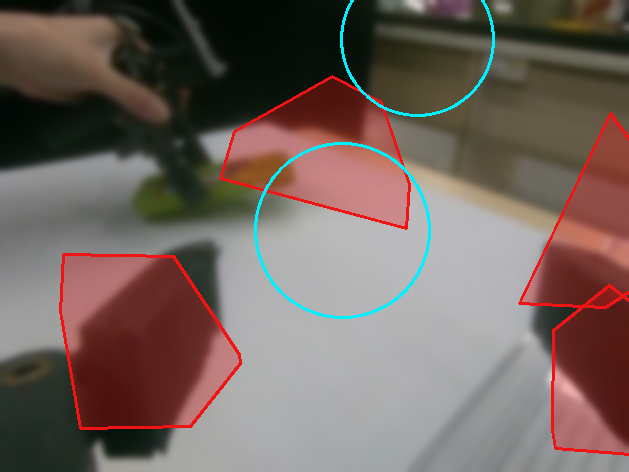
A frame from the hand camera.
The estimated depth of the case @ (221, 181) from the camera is 401 millimetres.
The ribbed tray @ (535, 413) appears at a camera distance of 227 millimetres.
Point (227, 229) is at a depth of 401 millimetres.
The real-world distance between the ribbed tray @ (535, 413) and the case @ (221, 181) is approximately 308 millimetres.
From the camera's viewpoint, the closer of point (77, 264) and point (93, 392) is point (93, 392).
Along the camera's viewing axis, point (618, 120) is 1342 millimetres out.
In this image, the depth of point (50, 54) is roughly 317 millimetres.
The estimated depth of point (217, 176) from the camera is 414 millimetres.
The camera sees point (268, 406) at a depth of 232 millimetres.
